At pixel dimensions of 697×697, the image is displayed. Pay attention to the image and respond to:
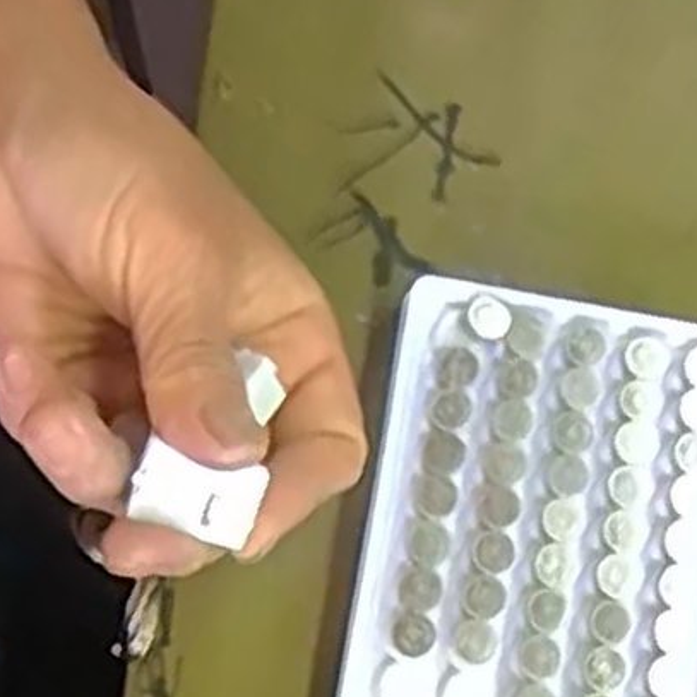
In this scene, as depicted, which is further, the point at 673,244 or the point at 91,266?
the point at 673,244

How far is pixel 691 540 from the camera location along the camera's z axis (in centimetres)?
31.3

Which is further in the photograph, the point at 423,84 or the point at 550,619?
the point at 423,84

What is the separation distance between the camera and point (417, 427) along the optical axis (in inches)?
12.98

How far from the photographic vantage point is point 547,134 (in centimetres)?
37.2

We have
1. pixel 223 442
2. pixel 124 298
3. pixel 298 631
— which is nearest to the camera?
pixel 223 442

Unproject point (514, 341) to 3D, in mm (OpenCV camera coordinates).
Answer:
(43, -2, 326)

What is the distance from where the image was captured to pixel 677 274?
363 millimetres

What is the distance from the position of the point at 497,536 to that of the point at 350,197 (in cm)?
10.8

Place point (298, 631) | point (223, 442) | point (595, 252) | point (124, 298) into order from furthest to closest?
point (595, 252) > point (298, 631) > point (124, 298) > point (223, 442)

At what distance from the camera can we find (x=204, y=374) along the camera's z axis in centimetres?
27.6

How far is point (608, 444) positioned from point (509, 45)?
124 mm

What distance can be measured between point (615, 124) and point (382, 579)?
0.15 metres

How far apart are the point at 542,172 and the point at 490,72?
3.2cm

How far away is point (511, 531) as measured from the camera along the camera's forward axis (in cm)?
31.4

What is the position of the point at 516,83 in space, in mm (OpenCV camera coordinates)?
(48, -76, 371)

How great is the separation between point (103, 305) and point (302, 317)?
0.157 ft

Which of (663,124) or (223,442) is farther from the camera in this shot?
(663,124)

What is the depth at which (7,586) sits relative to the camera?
16.20 inches

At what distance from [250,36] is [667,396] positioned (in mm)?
158

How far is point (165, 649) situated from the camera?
0.32 meters

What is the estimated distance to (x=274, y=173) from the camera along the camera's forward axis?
0.36 m

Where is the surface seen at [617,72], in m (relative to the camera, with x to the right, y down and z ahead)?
(0.079, -0.081, 0.379)
